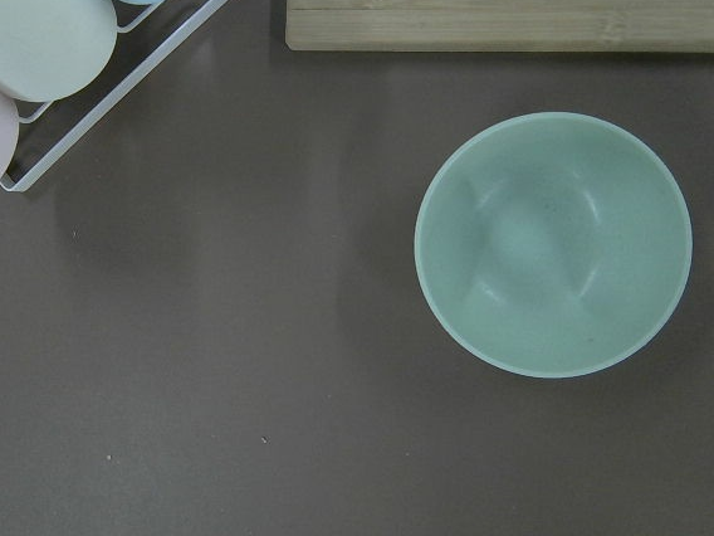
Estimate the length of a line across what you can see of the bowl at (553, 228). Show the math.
Real size: about 13.7 cm
Edges: (553, 112), (553, 376)
Size in pixels = 376 - 112 = 264 px
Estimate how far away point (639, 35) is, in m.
0.329
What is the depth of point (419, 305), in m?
0.367
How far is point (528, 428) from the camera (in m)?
0.360
